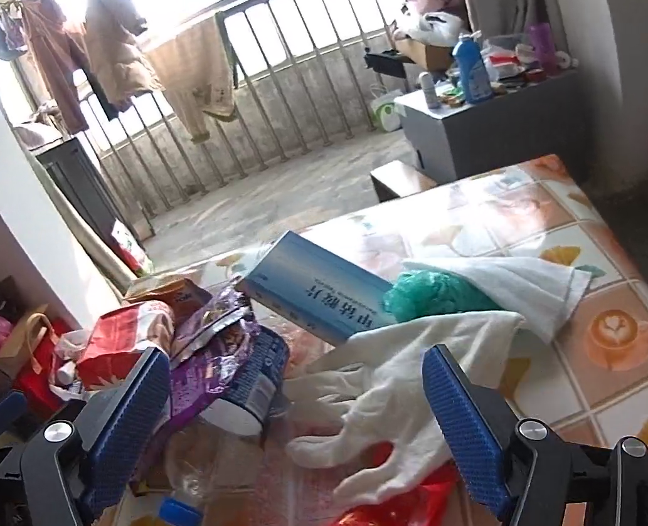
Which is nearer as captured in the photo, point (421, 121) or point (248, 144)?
point (421, 121)

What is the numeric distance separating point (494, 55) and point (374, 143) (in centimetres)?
105.0

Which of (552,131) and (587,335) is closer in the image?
(587,335)

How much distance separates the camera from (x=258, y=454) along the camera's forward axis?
0.880 ft

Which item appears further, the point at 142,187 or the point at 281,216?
the point at 142,187

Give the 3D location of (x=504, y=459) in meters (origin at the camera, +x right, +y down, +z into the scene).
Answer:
(0.039, 0.042, 0.068)

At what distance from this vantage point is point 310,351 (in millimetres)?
350

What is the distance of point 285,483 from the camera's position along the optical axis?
23.8 cm

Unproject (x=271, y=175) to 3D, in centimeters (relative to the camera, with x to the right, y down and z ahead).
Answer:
(-30.5, -51.9, 222.2)

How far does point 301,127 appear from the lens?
2292mm

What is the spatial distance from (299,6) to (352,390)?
223.6 centimetres

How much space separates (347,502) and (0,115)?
169.3cm

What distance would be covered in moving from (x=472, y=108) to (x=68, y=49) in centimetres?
200.9

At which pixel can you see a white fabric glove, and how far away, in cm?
(390, 389), 22.9 cm

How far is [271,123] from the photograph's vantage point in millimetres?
2264

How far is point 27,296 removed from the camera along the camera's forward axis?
1115 millimetres

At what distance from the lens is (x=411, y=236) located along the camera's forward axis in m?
0.435

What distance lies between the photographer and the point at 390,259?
415 millimetres
